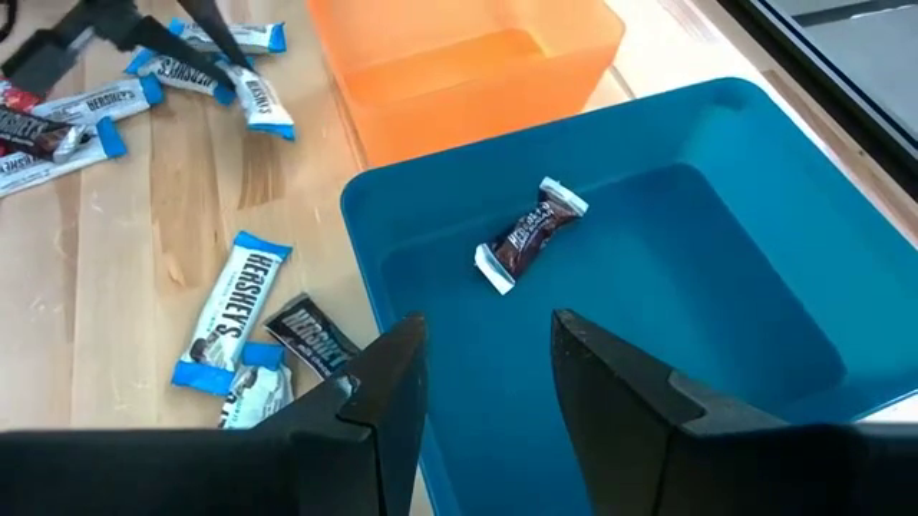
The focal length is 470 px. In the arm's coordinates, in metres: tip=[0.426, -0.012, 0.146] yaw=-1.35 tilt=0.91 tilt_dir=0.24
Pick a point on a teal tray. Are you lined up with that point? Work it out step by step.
Teal tray: at (746, 231)
Where the gripper would land if it went straight down: (484, 445)
Gap right in the picture ≈ 0.175 m
Gap up in the picture ≈ 0.130 m
Picture right, in the arm's axes = (cos(yaw), sin(yaw)) = (cos(-1.35), sin(-1.35)) = (0.219, -0.976)
Picture up, in the arm's axes = (-sin(yaw), cos(yaw)) = (0.976, 0.219)
Move = gap right · picture right + gap up · picture up = 0.175 · (0.219, -0.976) + 0.130 · (0.976, 0.219) = (0.165, -0.142) m
Target = tip + move = (0.426, -0.012) + (0.165, -0.142) = (0.591, -0.154) m
Length of the move = √(0.165² + (-0.142)²) = 0.218 m
Lined up (within 0.02 m)? 0.218 ≥ 0.02, so no
